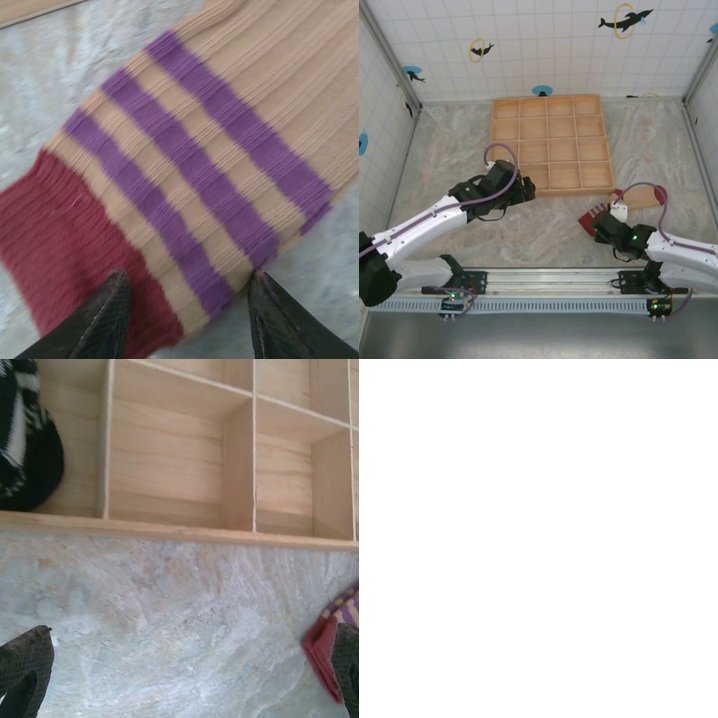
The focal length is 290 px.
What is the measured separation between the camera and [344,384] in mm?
277

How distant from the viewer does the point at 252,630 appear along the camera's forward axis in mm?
270

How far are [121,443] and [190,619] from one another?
0.155 meters

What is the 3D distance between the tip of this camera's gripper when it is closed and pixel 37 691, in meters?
0.049

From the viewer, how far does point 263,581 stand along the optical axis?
0.913 ft

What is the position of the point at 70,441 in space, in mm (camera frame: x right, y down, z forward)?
(-80, -71, 218)

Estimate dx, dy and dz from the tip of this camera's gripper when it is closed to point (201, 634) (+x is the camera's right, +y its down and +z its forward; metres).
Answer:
(0.015, 0.049, 0.156)

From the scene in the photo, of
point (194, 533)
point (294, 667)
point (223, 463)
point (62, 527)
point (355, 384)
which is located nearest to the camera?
point (62, 527)

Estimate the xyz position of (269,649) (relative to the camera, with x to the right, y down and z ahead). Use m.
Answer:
(0.086, 0.106, 0.275)

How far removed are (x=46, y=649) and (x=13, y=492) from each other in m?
0.114

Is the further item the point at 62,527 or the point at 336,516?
the point at 336,516

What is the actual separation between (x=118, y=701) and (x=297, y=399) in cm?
33.0

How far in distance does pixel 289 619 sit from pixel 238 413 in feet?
0.652

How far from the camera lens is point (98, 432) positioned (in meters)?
0.225

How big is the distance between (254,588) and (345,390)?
0.211 meters

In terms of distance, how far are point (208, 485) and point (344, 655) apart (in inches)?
7.56

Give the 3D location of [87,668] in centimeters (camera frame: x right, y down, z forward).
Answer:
(-6.8, 9.6, 21.5)

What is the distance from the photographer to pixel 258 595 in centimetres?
27.5

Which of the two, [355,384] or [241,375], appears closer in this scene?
[241,375]

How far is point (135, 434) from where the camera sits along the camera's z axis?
0.779 feet

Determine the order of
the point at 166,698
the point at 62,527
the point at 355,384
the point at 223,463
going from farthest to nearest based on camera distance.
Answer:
the point at 355,384 → the point at 223,463 → the point at 166,698 → the point at 62,527

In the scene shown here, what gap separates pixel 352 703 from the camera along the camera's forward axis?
82mm

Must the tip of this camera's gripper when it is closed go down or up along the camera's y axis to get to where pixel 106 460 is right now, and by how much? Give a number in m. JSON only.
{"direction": "up", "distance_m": 0.082}

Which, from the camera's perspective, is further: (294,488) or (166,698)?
(294,488)

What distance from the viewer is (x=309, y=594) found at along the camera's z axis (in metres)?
0.299

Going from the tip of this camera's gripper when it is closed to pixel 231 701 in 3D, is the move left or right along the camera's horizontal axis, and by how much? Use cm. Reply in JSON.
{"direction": "right", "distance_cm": 4.2}

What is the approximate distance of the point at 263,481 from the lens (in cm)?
28.1
